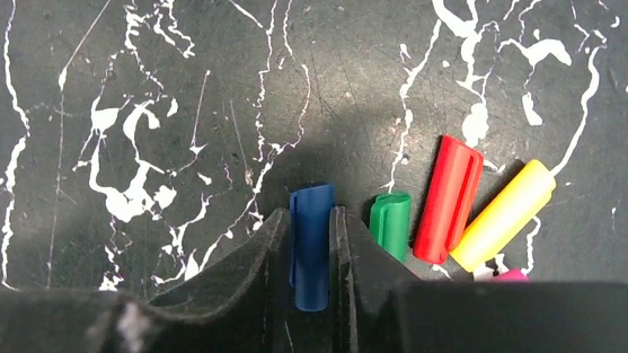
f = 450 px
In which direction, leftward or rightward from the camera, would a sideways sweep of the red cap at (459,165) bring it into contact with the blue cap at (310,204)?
leftward
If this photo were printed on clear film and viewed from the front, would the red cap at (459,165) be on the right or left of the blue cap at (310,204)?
right
